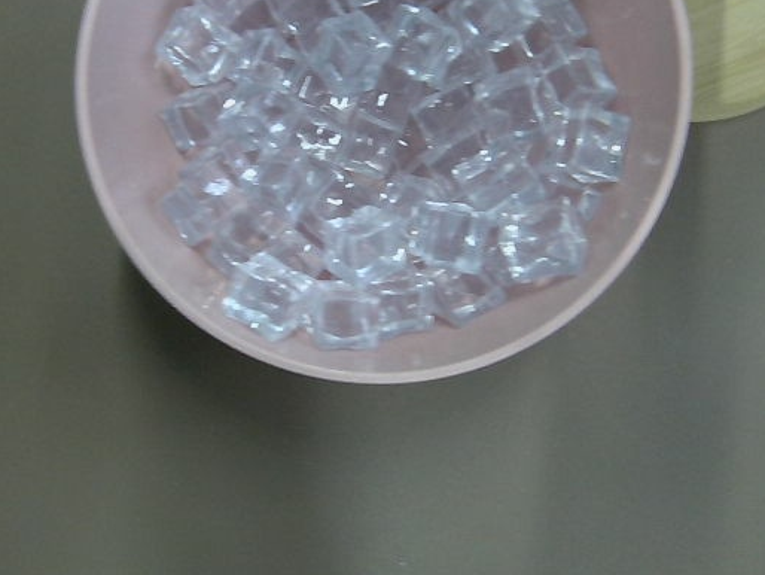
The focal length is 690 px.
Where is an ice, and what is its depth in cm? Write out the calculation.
Pixel: (265, 300)
Edge pixels: (232, 278), (303, 316)
Size in the image = √((303 - 232)² + (316 - 278)²) = 81 px
Real size ≈ 2.9 cm
Distance = focal length · real size / size in the image = 690 · 2.9 / 81 = 24.7 cm
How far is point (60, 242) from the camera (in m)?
0.324
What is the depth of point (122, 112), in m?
0.247
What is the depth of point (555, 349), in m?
0.320
